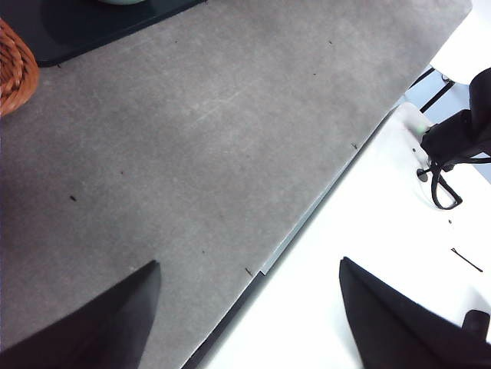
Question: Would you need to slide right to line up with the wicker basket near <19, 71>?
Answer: No.

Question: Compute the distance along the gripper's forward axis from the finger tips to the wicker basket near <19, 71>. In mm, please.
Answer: 133 millimeters more.

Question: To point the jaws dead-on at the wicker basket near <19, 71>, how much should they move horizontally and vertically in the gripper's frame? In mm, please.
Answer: It's 151 millimeters left and 61 millimeters up.

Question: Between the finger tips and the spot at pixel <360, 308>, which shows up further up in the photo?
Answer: In the photo, the finger tips appear further up.

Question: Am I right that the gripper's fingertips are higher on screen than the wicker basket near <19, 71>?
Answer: No.

